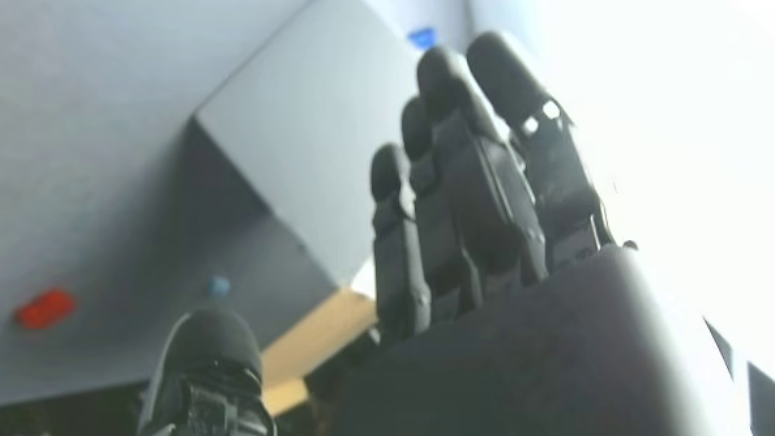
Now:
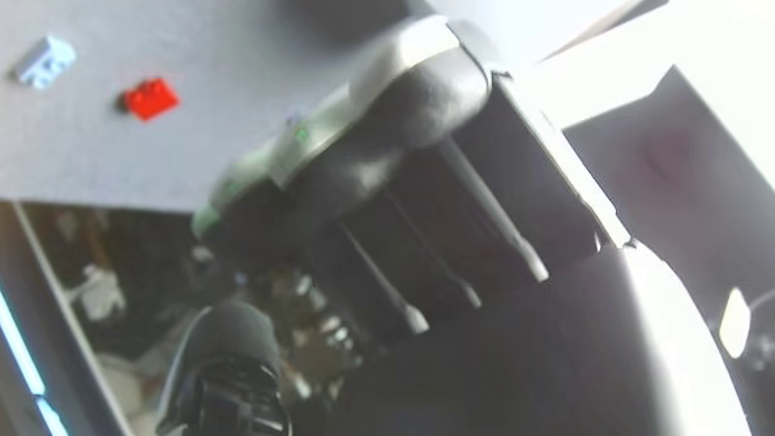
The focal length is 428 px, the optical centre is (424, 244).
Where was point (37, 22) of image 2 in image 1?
out of view
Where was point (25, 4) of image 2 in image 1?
out of view
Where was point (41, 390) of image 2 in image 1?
out of view
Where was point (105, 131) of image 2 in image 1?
[2, 345]
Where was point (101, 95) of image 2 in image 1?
out of view
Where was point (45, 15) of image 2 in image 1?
out of view
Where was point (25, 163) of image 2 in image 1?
out of view
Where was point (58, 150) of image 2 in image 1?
out of view
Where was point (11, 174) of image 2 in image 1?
out of view
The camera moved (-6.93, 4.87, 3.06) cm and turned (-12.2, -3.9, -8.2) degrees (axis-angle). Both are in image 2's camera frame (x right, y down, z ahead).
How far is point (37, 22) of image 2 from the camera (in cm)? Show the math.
In image 1: out of view, so can't triangulate
Depth ≈ 23.6 cm
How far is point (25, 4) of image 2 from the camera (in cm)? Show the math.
In image 1: out of view, so can't triangulate
Depth ≈ 22.5 cm
